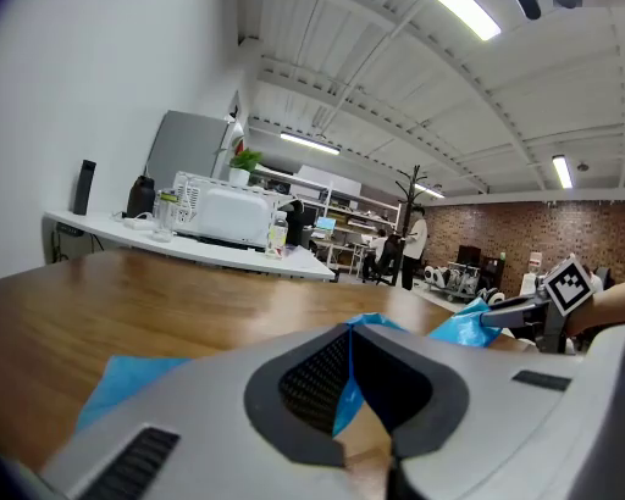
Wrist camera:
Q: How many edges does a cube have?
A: 12 edges
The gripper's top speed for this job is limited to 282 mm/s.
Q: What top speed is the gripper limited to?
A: 282 mm/s
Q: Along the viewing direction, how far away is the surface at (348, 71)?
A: approx. 1.60 m
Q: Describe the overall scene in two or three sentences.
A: A gripper is working at a wooden table in a bright indoor workspace with a white ceiling and strip lights. Behind it are a white counter with a microwave-like appliance and bottles, shelves, and a coat stand. People and assorted equipment can be seen further back, near a brick wall.
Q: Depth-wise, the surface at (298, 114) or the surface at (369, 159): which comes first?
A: the surface at (298, 114)
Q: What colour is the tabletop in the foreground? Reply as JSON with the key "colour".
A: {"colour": "brown"}
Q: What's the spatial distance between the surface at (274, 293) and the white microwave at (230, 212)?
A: approx. 0.45 m
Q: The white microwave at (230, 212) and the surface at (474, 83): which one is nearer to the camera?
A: the white microwave at (230, 212)
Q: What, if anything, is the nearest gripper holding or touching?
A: It is gripping a piece of thin blue material.
